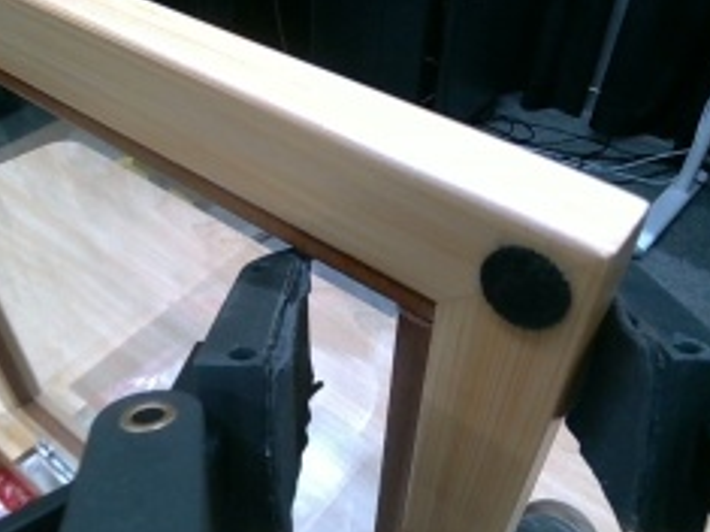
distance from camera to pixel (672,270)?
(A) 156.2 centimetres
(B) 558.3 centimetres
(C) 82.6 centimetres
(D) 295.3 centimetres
A
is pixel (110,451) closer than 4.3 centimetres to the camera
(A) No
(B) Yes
A
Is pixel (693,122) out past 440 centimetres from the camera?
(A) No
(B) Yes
A
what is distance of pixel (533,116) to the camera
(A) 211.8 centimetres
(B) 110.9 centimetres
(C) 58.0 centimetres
A
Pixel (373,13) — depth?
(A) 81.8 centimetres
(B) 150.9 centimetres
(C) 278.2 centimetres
B
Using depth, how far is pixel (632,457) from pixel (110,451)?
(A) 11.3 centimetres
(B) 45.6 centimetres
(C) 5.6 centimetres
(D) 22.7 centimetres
C
